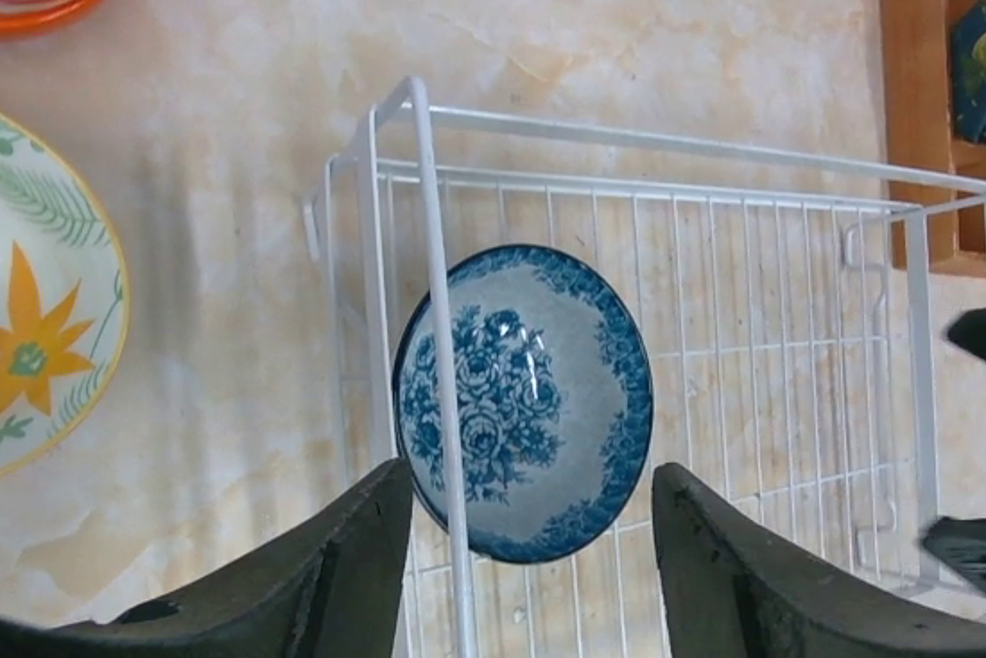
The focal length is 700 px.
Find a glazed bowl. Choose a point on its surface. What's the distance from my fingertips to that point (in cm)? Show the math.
Where the fingertips would meet: at (533, 482), depth ≈ 14.9 cm
Glazed bowl: at (36, 264), depth ≈ 24.4 cm
Forward = object depth - fingertip depth = 24.4 - 14.9 = 9.5 cm
Right of the fingertips ≈ -17.4 cm
Down from the fingertips ≈ -6.4 cm
Distance = √(forward² + right² + down²) = √(9.5² + (-17.4)² + (-6.4)²) = 20.8 cm
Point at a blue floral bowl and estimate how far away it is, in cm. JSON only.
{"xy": [553, 372], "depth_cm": 31.2}
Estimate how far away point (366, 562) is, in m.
0.110
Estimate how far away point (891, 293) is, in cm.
54.5
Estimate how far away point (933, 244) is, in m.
0.525
